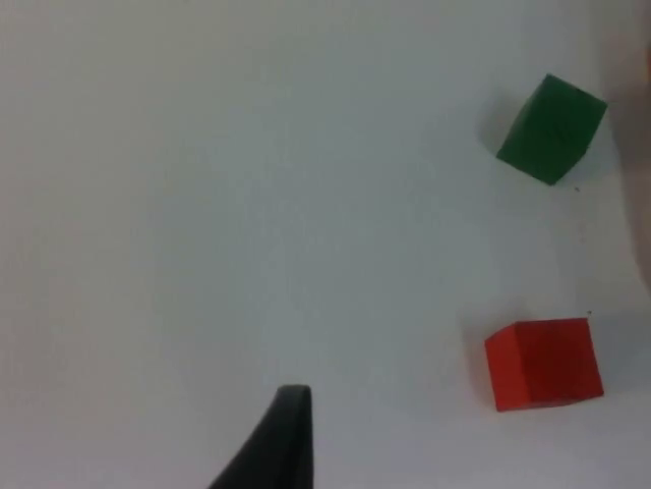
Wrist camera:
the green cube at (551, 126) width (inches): 2.2
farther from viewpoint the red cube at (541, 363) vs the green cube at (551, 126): green cube
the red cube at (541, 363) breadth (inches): 2.7
